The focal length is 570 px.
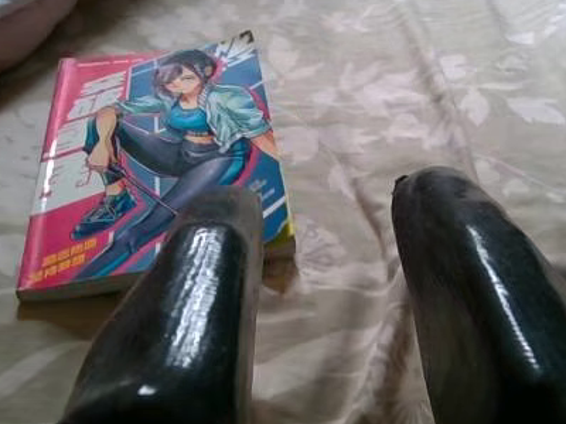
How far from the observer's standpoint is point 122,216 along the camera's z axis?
1.020 ft

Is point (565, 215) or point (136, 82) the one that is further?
point (136, 82)

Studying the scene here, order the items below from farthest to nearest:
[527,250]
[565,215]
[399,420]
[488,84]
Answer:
[488,84]
[565,215]
[399,420]
[527,250]

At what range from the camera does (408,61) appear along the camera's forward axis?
415 mm

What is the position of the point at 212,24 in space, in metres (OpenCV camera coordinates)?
(-0.057, -0.151, 0.457)

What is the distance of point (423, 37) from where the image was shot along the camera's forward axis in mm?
435

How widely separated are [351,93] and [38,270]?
0.227 metres

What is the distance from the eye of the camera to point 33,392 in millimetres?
267

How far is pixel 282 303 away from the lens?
279 millimetres

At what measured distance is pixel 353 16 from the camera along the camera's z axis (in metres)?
0.461

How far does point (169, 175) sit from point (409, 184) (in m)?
0.246

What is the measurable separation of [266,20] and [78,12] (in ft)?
0.506

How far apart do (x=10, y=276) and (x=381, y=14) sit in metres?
0.337

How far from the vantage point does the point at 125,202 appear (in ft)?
1.040

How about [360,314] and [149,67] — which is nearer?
[360,314]

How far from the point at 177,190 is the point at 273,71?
0.139 m

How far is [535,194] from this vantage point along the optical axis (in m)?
0.317

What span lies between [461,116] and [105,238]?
23.5 cm

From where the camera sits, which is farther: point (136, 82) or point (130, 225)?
point (136, 82)

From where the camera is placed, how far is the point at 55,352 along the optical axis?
27.5 centimetres

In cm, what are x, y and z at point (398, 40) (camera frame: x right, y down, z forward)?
(9.0, -13.4, 43.4)

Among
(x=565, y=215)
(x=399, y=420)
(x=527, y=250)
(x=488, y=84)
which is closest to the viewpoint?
(x=527, y=250)

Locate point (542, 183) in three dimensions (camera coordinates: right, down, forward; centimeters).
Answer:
(15.2, -1.7, 32.2)
